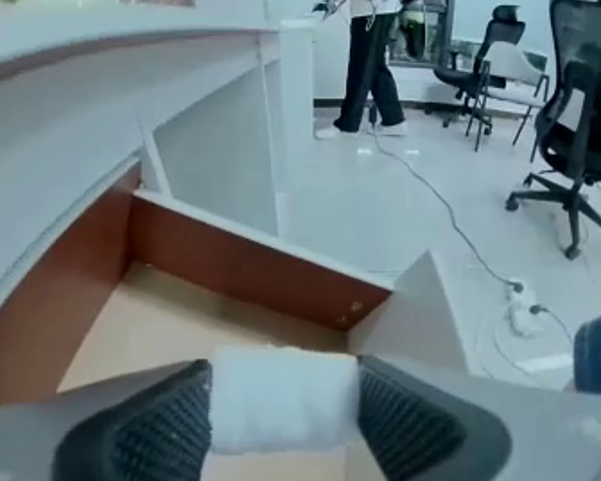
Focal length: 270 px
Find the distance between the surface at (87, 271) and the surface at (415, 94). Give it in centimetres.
278.1 centimetres

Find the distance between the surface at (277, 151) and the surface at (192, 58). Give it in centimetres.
78.3 centimetres

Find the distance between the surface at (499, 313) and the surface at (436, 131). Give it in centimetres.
160.4 centimetres

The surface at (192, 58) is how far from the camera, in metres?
0.264 metres

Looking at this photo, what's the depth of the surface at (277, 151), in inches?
40.7 inches

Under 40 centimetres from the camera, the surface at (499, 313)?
No

